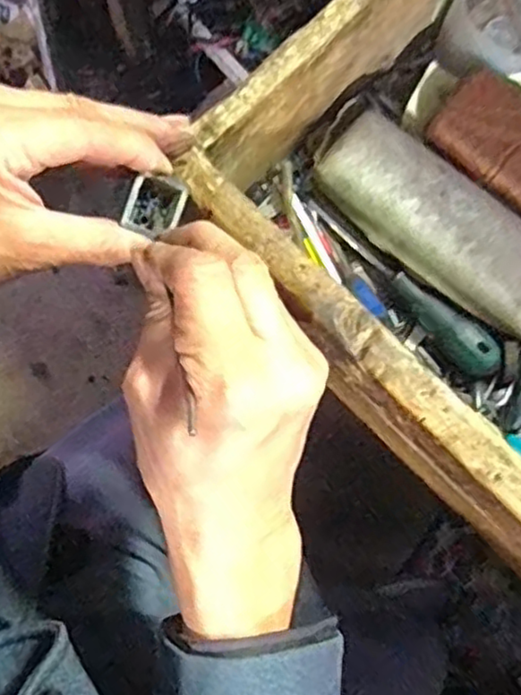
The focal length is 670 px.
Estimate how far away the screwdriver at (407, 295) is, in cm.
39.0
